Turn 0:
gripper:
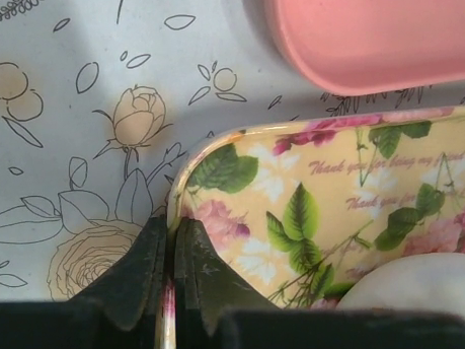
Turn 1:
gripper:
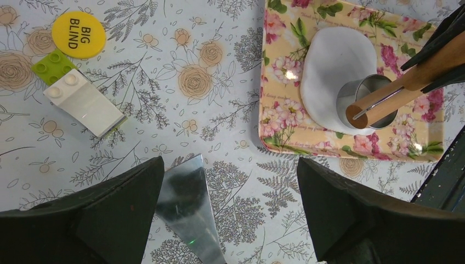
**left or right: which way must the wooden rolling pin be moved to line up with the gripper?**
left

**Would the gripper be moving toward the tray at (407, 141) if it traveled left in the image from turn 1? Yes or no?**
no

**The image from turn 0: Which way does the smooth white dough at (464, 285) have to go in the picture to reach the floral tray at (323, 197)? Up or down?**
up

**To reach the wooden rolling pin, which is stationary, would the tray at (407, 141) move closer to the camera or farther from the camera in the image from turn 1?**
closer

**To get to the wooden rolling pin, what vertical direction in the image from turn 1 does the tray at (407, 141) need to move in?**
up

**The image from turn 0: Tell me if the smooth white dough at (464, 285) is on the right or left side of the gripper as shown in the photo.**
right

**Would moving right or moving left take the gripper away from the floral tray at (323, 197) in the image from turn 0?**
left

